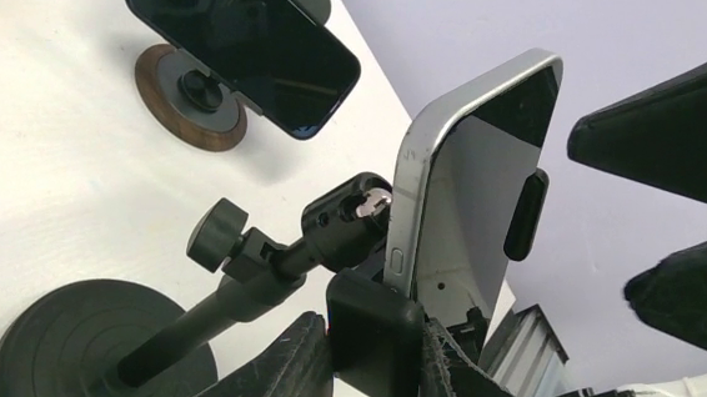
* **gripper lateral delta to the black base plate at [96, 317]:** 5.9 in to the left
* **gripper lateral delta to the low stand at [104, 357]:** 5.6 in to the left
* **gripper lateral delta to the phone at [211, 3]:** 4.5 in to the left
